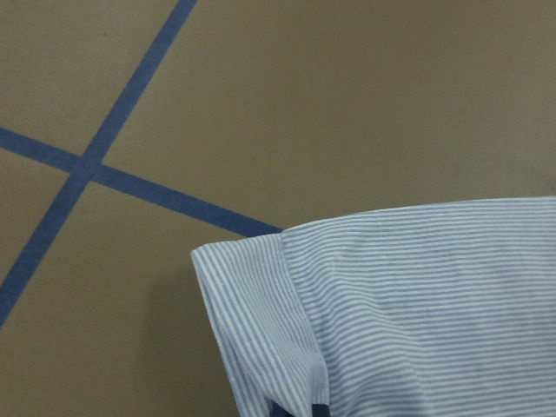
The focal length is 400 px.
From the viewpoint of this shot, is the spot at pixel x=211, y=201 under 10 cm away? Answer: No.
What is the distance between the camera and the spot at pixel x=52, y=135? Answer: Around 20.3 cm.
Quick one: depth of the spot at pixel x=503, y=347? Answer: Somewhere near 18.6 cm.
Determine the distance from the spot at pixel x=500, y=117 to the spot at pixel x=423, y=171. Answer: Estimated: 6.6 cm.
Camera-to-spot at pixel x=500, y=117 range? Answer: I'd say 23.9 cm.
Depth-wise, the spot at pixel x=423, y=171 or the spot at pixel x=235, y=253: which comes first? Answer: the spot at pixel x=235, y=253
